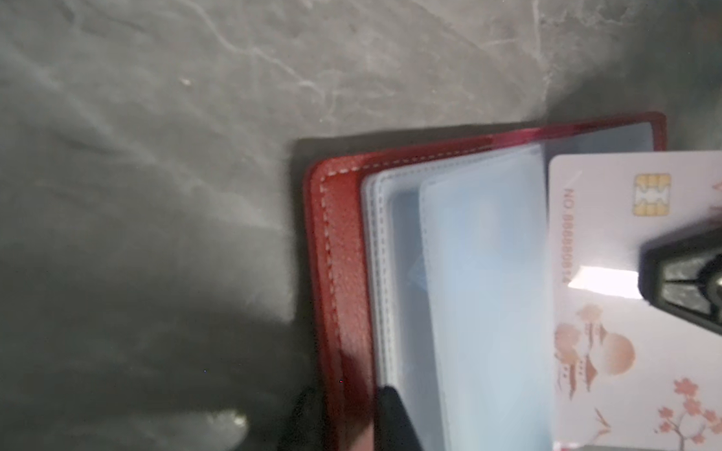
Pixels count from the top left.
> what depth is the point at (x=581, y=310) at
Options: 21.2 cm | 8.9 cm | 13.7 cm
13.7 cm
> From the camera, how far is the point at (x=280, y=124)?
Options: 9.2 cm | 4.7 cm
9.2 cm
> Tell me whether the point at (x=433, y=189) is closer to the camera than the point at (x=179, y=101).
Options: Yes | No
No
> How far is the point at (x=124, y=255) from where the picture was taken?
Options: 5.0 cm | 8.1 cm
8.1 cm
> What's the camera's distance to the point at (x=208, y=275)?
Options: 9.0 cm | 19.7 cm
9.0 cm
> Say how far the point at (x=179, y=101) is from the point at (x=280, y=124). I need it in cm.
2.1 cm.
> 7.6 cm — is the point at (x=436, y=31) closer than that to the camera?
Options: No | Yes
No
